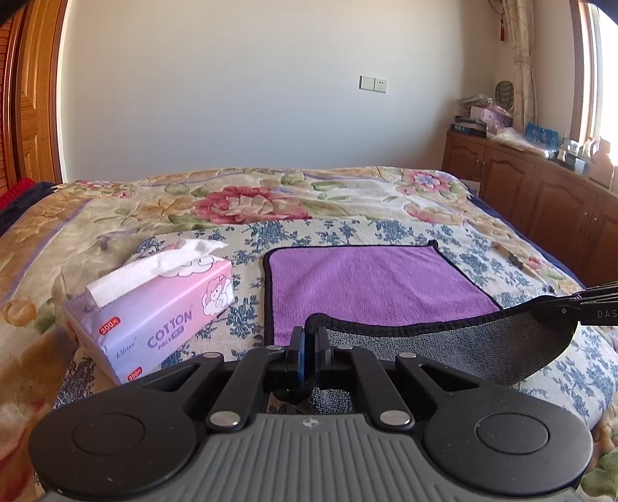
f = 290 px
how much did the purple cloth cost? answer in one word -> unknown
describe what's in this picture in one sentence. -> a black gripper holds up the edge of a grey cloth over a bed with floral covers, with a purple cloth and a pink tissue pack lying on it and wooden cabinets in the background.
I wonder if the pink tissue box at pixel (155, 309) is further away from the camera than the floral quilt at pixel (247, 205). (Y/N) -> N
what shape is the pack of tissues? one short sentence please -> it's a rectangular block.
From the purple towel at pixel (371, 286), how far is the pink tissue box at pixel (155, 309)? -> Taking depth into account, the purple towel at pixel (371, 286) and the pink tissue box at pixel (155, 309) are 248 millimeters apart.
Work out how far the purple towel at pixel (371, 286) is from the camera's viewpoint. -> The camera sees the purple towel at pixel (371, 286) at a depth of 352 millimeters.
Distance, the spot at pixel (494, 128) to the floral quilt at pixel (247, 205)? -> The 3D distance between the spot at pixel (494, 128) and the floral quilt at pixel (247, 205) comes to 1576 millimeters.
